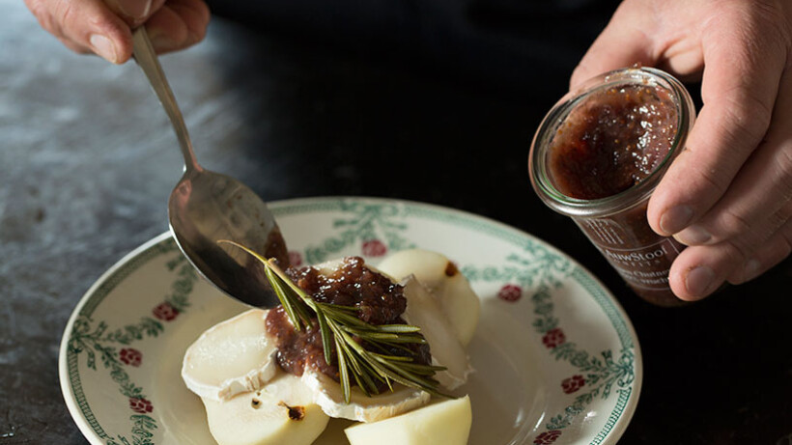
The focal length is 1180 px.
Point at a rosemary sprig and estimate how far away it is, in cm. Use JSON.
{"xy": [346, 343], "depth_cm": 44.7}
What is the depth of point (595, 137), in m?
0.477
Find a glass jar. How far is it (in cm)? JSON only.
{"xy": [615, 168], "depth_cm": 46.9}
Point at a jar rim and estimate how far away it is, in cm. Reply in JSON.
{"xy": [631, 192], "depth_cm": 44.3}
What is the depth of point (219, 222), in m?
0.519
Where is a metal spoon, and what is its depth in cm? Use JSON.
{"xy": [215, 209], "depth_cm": 52.3}
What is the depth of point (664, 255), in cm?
47.0
